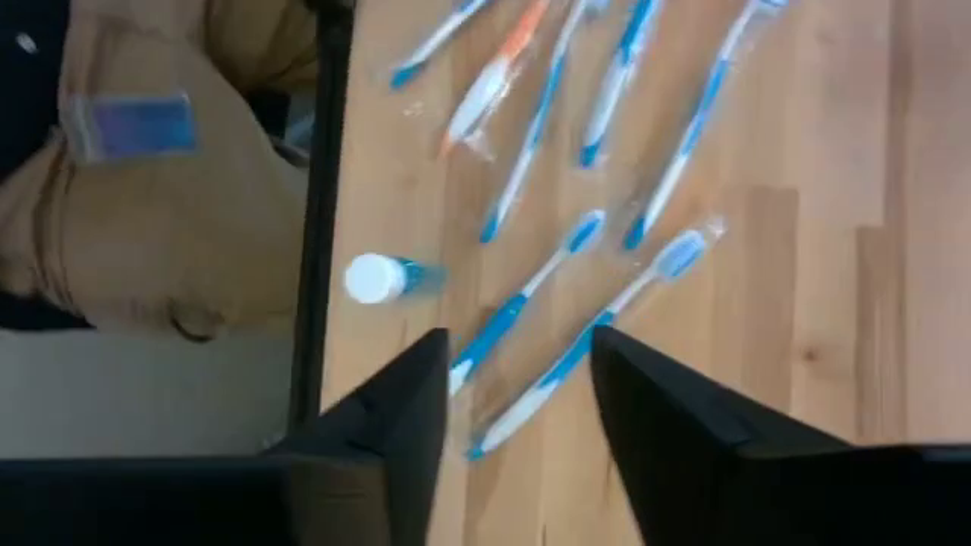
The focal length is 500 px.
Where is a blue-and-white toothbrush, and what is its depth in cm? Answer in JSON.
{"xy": [686, 249], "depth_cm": 27.4}
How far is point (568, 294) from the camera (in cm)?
29.1
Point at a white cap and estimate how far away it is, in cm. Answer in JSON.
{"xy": [375, 272], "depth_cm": 22.0}
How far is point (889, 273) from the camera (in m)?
0.267
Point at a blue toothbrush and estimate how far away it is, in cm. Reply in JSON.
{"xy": [562, 47], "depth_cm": 29.4}
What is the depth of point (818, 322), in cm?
27.1
